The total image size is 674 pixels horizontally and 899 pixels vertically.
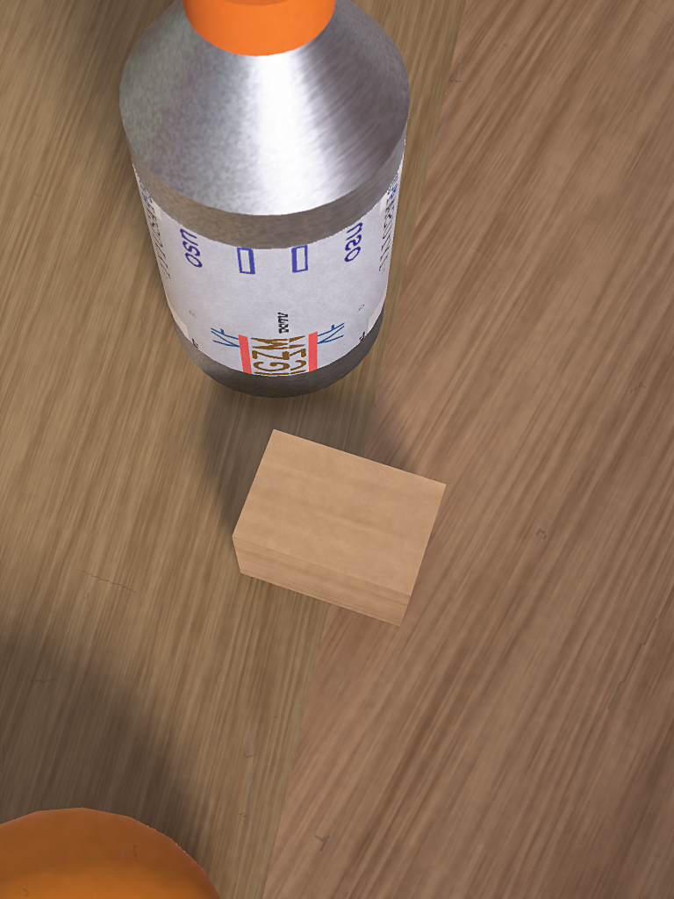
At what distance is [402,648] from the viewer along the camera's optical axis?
0.29m

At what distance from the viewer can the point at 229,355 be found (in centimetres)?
29.4

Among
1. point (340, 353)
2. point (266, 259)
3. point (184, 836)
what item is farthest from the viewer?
point (340, 353)

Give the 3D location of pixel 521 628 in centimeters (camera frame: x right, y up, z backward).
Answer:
(4.9, -4.8, -29.3)

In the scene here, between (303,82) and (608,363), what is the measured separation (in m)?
0.14

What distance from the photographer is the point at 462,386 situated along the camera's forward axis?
1.044ft

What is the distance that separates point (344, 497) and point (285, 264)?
59 mm

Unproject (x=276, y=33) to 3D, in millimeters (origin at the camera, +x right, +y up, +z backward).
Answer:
(-11, 77, -203)

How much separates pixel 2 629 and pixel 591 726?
6.17 inches

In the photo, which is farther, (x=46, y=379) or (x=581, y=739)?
(x=46, y=379)

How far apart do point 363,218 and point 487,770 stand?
5.58 inches

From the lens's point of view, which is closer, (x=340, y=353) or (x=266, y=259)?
(x=266, y=259)

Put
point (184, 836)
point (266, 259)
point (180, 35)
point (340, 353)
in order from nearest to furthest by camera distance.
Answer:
point (180, 35) < point (266, 259) < point (184, 836) < point (340, 353)

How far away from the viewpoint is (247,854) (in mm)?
271

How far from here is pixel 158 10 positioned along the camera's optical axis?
36.6 centimetres

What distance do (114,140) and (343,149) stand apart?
14.5cm

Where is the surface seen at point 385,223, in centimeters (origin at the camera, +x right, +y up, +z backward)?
(1.2, 5.4, -26.1)

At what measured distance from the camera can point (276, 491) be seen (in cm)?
26.9

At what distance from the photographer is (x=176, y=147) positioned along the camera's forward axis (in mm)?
225

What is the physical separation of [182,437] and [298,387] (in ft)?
0.12

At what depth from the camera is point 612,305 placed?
32.9 cm

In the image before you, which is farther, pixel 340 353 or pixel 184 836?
pixel 340 353

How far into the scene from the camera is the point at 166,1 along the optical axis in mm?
367
